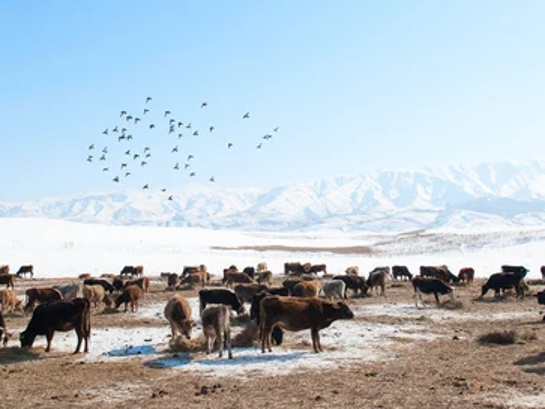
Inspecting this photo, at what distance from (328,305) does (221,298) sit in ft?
21.9

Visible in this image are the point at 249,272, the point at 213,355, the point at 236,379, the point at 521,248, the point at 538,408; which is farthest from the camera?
the point at 521,248

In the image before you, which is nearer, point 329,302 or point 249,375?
point 249,375

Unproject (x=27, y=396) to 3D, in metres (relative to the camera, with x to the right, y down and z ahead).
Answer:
(-4.94, 3.87, 13.00)

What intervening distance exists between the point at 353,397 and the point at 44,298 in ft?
60.1

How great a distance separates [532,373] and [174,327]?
1019 cm

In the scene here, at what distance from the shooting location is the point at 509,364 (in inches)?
614

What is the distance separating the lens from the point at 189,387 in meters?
13.7

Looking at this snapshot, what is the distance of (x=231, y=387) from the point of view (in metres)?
13.7

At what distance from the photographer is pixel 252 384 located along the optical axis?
13999 mm

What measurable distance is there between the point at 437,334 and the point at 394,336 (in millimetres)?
1580

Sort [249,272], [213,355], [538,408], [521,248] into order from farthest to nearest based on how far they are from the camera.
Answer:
[521,248]
[249,272]
[213,355]
[538,408]

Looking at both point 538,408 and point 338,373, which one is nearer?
point 538,408

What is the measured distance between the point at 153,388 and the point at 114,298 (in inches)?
648

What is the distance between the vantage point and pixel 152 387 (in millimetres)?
13779

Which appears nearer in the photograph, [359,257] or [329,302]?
[329,302]

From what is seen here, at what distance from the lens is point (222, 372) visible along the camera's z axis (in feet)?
50.5

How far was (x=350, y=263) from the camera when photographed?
64.2 m

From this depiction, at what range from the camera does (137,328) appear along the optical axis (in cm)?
2335

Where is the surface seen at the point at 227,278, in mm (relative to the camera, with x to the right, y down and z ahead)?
(-3062, 5072, 43823)

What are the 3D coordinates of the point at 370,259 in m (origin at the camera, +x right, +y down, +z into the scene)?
(10.81, 6.11, 71.66)

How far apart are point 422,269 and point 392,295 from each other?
7.31 m

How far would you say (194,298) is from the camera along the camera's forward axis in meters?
33.8
